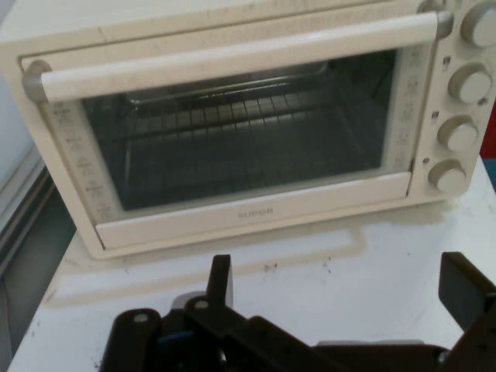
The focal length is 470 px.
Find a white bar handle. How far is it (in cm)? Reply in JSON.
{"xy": [45, 85], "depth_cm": 39.6}
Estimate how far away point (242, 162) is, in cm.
59.1
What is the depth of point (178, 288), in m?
0.572
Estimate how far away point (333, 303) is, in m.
0.526
